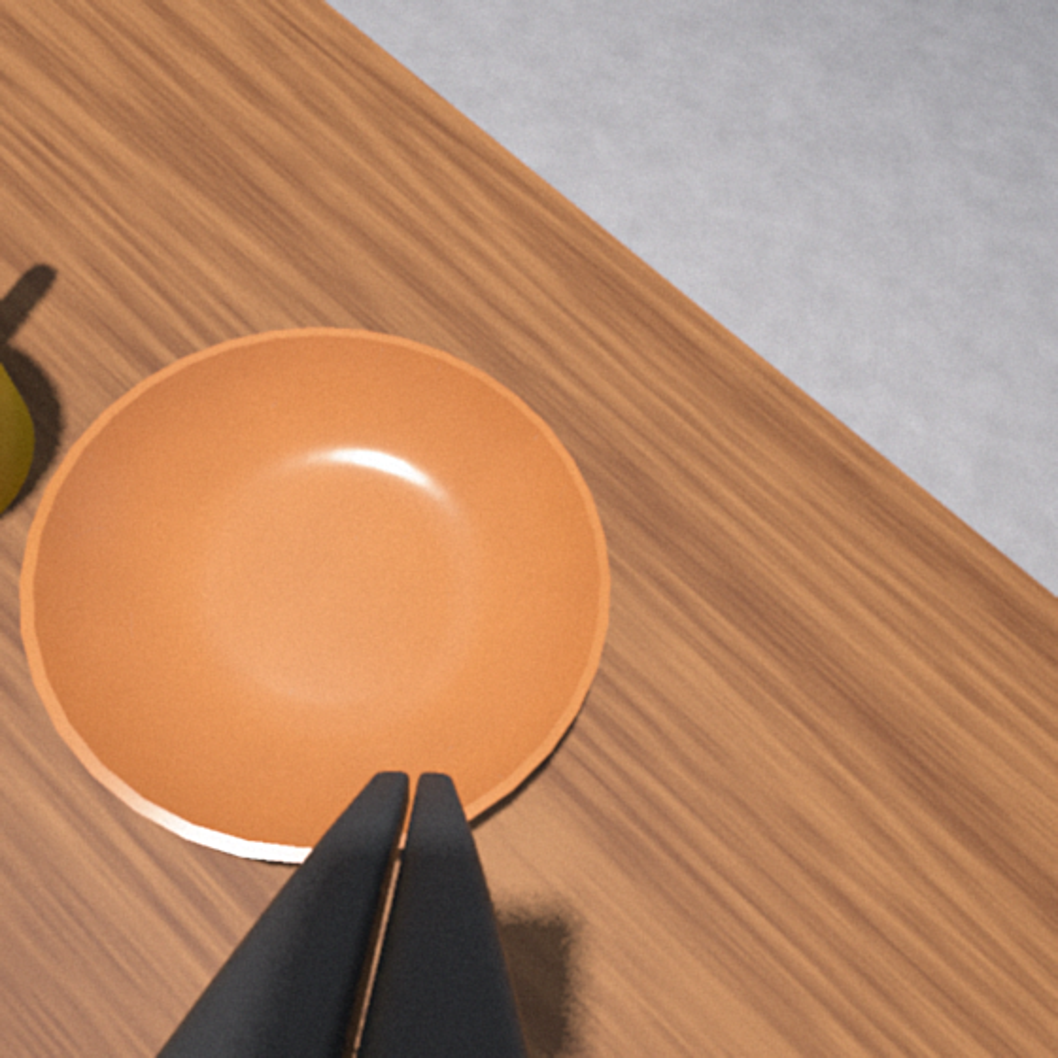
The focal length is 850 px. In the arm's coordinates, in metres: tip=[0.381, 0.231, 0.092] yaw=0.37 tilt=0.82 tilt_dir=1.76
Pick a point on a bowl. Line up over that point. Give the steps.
Bowl: at (312, 586)
Going straight down, the gripper lands at: (375, 866)
Offset right in the image ≈ -0.027 m
Offset up in the image ≈ 0.078 m
Image right, in the arm's axes = (cos(yaw), sin(yaw)) = (cos(0.37), sin(0.37)) = (0.932, 0.362)
Image up, in the arm's axes = (-sin(yaw), cos(yaw)) = (-0.362, 0.932)
Move = offset right × image right + offset up × image up = -0.027 × (0.932, 0.362) + 0.078 × (-0.362, 0.932) = (-0.053, 0.063) m
New position = tip + move = (0.381, 0.231) + (-0.053, 0.063) = (0.328, 0.294) m
Distance to move = √((-0.053)² + 0.063²) = 0.082 m
Lined up to begin with (within 0.02 m)? 0.082 ≥ 0.02, so no
